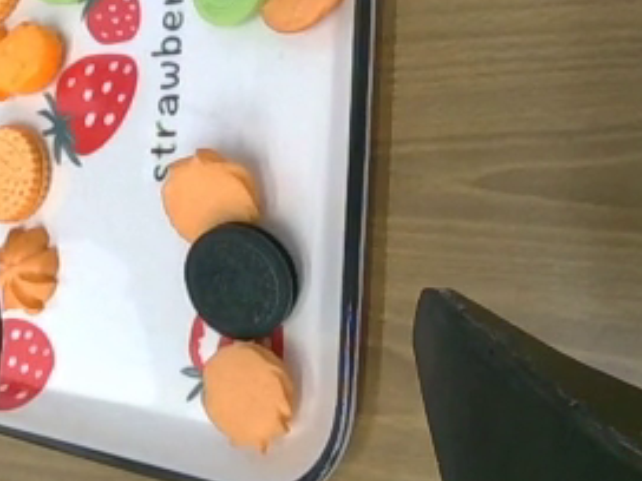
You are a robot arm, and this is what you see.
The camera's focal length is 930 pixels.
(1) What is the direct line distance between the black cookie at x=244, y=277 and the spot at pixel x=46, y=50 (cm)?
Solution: 15.9 cm.
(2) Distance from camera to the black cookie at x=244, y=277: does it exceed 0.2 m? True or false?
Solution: True.
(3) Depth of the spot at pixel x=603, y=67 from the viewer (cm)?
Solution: 31.1 cm.
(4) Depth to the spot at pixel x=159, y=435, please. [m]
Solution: 0.395 m.
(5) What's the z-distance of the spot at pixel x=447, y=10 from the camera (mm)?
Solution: 338 mm.
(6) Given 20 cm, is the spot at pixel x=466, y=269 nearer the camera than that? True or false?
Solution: False.
